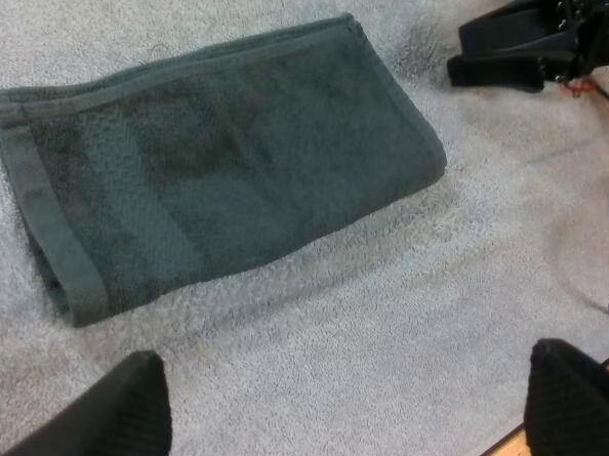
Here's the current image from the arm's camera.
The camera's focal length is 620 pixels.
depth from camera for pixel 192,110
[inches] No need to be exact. 16 in from the camera.
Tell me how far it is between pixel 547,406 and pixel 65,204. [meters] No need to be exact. It comes to 0.32 m.
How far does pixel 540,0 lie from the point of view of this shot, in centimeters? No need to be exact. 42 cm.
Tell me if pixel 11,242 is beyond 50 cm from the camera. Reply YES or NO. NO
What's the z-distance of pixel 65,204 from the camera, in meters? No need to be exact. Roughly 0.36 m.
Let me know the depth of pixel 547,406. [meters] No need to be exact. I'd say 0.09 m.
